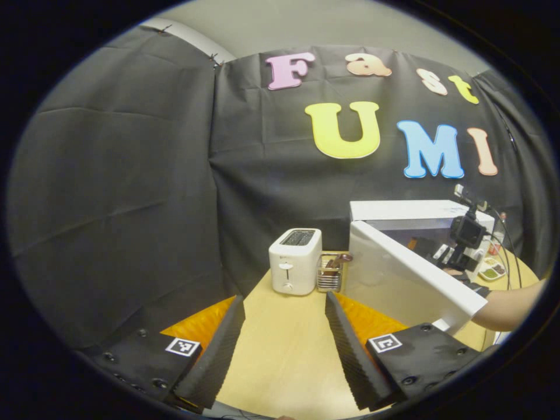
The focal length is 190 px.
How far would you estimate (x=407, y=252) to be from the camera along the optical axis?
0.771ft

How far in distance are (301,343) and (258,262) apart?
2.292ft

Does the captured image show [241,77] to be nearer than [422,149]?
No

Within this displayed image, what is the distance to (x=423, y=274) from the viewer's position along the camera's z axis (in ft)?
0.559

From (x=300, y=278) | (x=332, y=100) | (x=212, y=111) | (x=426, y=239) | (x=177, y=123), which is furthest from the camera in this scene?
(x=212, y=111)

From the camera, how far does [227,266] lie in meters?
1.054

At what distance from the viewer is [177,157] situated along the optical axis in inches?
27.89

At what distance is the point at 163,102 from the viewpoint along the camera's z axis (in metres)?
0.582

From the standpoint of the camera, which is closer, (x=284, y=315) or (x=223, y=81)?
(x=284, y=315)

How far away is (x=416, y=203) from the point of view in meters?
0.569

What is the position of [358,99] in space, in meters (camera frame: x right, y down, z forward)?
(0.399, -0.644, 0.734)

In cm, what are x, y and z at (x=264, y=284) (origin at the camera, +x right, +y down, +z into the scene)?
(-5.7, 31.0, 63.4)

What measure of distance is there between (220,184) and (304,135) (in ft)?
1.680

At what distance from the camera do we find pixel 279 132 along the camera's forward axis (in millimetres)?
847

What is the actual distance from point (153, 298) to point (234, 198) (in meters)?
0.678

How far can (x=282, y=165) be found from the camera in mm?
863

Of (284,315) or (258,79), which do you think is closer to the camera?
(284,315)

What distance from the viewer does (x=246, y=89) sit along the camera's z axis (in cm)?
85.5

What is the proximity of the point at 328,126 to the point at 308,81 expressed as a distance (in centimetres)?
35.7

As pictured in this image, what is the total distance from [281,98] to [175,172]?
2.238 ft

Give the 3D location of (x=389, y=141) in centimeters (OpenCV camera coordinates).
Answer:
(53.0, -37.9, 73.3)

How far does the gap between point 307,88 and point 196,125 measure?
0.621 metres

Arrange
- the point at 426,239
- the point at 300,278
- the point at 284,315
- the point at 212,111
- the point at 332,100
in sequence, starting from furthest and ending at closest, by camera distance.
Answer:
the point at 212,111 → the point at 332,100 → the point at 300,278 → the point at 284,315 → the point at 426,239
